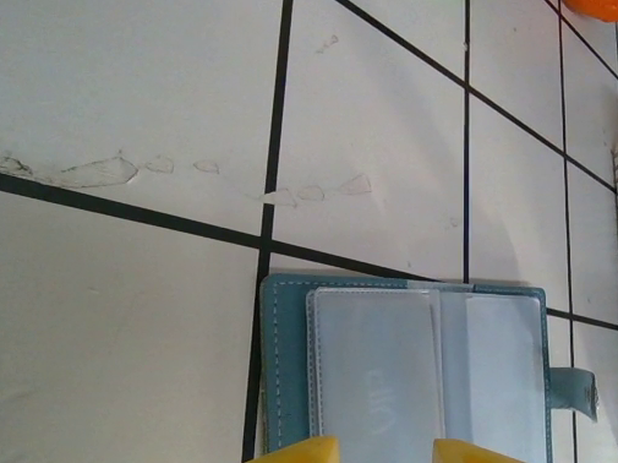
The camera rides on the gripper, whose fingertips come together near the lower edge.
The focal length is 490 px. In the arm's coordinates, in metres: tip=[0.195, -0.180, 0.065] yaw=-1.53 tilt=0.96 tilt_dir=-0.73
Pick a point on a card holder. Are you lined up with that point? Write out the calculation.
Card holder: pixel (283, 355)
Going straight down, the gripper lands at: (237, 432)
Offset right in the picture ≈ 0.012 m
Offset up in the picture ≈ 0.022 m
Picture right, in the arm's axes = (cos(yaw), sin(yaw)) = (cos(-1.53), sin(-1.53)) = (0.041, -0.999)
Picture up, in the arm's axes = (-sin(yaw), cos(yaw)) = (0.999, 0.041)
Move = offset right × picture right + offset up × picture up = 0.012 × (0.041, -0.999) + 0.022 × (0.999, 0.041) = (0.022, -0.011) m
New position = tip + move = (0.195, -0.180) + (0.022, -0.011) = (0.217, -0.191) m
Distance to move = √(0.022² + (-0.011)²) = 0.025 m
Lined up (within 0.02 m)? 0.025 ≥ 0.02, so no
